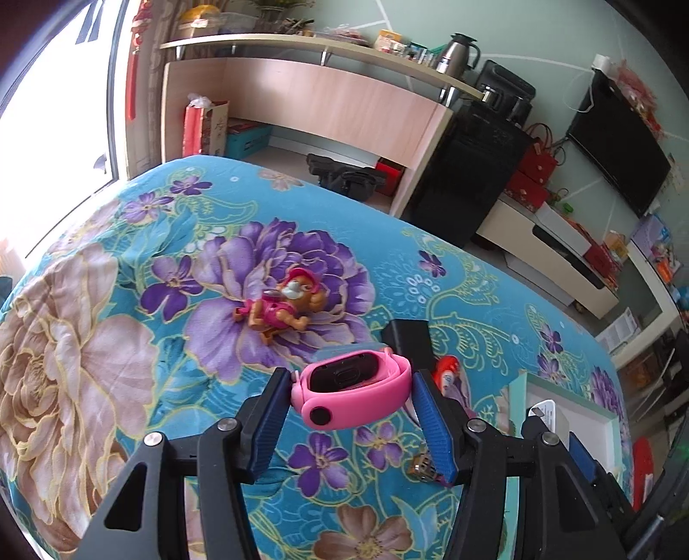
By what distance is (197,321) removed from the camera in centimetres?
20.2

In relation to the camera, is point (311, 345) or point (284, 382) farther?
point (311, 345)

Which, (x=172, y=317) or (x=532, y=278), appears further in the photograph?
(x=532, y=278)

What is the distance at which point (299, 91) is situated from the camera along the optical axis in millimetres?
1017

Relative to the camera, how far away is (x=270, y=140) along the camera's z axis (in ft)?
4.63

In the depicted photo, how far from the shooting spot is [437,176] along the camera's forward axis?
3.505ft

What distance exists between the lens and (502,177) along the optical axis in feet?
3.14

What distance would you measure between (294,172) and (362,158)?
0.41 m

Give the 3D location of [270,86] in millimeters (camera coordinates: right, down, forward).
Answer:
(-420, -1155, 1008)

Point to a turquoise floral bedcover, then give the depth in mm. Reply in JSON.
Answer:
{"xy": [129, 267], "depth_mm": 192}

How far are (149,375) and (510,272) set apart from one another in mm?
1642

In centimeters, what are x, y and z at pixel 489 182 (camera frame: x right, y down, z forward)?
(64.2, -55.8, 99.5)

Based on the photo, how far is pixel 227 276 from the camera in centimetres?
23.9

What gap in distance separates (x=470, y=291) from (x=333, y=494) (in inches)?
11.68

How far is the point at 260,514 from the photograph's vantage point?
0.416 ft

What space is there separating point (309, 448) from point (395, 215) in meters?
0.95

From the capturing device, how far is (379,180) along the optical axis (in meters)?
1.20

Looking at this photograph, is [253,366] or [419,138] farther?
[419,138]

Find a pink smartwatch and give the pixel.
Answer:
(351,384)
